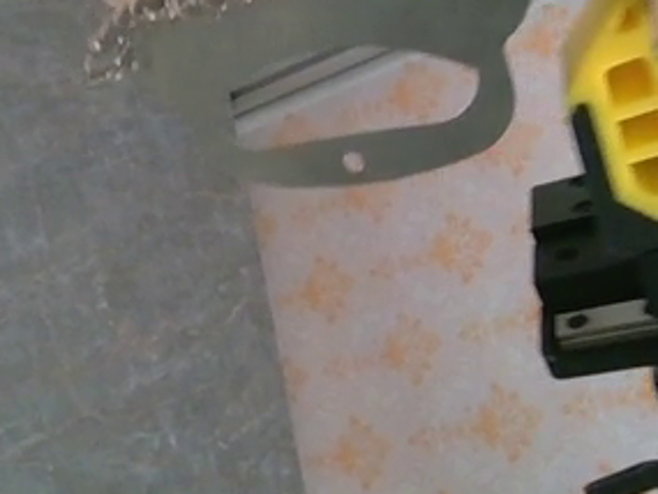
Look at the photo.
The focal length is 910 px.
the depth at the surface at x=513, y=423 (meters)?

Close to 0.717 meters.

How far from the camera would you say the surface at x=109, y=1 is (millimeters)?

About 679 millimeters from the camera.

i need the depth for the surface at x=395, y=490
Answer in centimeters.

Looks like 74.9 centimeters.

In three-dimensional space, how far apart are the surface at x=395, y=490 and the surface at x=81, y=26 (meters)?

The distance is about 0.437 meters.

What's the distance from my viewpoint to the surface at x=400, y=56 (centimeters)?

Its depth is about 79.4 centimeters.

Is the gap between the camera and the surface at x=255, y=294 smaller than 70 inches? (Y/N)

Y

